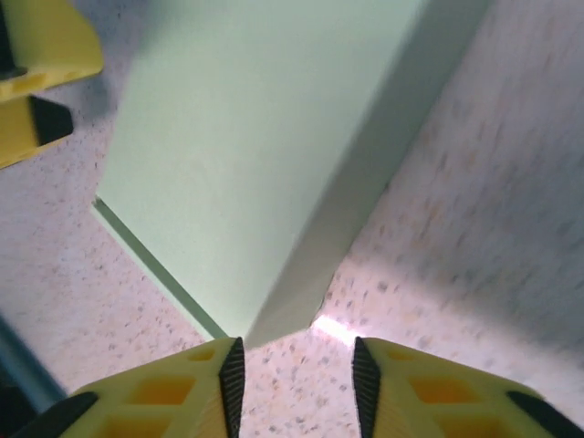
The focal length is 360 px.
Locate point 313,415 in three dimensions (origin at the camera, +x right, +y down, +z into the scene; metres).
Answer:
(0.009, 0.083, 0.153)

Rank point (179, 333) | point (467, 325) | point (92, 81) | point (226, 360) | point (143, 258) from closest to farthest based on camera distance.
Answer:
point (226, 360), point (467, 325), point (143, 258), point (179, 333), point (92, 81)

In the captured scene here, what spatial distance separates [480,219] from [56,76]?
141 mm

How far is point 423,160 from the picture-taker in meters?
0.123

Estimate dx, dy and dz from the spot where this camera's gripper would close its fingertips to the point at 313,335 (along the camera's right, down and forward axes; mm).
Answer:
(7, 13, 58)

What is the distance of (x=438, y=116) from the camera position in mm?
120

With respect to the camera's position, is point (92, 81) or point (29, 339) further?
point (29, 339)

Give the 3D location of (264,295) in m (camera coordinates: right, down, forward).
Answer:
(-0.009, 0.023, 0.114)

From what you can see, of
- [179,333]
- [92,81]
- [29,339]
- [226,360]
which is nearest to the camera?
[226,360]

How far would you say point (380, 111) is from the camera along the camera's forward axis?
9.7cm

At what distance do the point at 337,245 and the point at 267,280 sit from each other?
0.030 metres

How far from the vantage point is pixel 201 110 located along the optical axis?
0.406ft

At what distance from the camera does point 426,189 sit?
123mm

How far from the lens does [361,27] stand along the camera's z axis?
3.56 inches

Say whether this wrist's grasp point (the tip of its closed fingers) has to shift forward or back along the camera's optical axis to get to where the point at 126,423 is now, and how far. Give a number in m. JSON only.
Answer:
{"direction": "back", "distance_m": 0.036}

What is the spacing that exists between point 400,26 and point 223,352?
87 mm

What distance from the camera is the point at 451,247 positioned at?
0.120 m

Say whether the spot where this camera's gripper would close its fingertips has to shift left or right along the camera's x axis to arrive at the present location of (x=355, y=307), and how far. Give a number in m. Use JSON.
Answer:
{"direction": "right", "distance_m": 0.023}

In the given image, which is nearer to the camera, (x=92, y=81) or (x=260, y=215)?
(x=260, y=215)

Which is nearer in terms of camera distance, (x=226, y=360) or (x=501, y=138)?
(x=226, y=360)

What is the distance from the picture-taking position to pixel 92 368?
0.832 ft

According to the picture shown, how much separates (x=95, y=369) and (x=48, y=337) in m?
0.071

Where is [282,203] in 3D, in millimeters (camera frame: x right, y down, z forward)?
(-3, -6, 108)

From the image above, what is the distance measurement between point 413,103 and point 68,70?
0.108 metres

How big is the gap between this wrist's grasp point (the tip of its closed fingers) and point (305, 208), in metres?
0.040

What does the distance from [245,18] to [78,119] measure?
0.620ft

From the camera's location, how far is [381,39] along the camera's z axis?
0.088m
